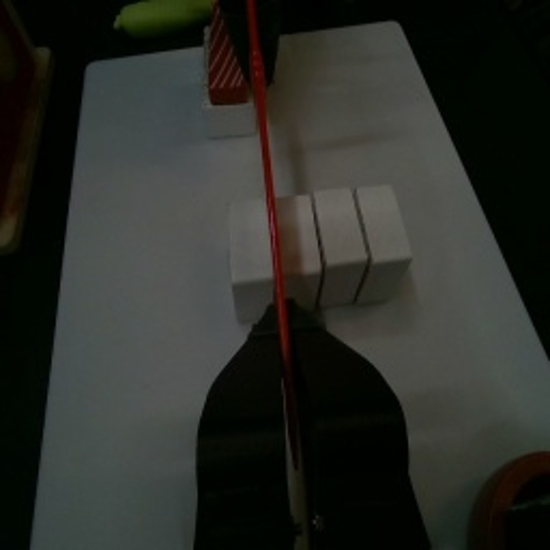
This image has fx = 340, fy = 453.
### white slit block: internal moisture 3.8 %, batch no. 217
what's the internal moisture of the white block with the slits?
The white block's internal moisture is 3.8 %.

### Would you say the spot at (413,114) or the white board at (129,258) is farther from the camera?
the spot at (413,114)

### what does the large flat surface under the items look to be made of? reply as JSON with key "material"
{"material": "plastic"}

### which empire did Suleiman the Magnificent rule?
The Ottoman Empire

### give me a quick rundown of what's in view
A dark gripper reaches in over a big white board in dim light. On the board are a white block with slits in it and a red-and-white striped piece sitting on a white base. A green, elongated item lies past the far edge, and part of a brown round-edged object shows at the bottom right.

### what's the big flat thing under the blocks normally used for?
Chopping food on

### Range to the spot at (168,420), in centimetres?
17.1 cm

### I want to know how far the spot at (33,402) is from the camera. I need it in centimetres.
17.4 cm

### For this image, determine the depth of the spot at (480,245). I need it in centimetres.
21.1 cm

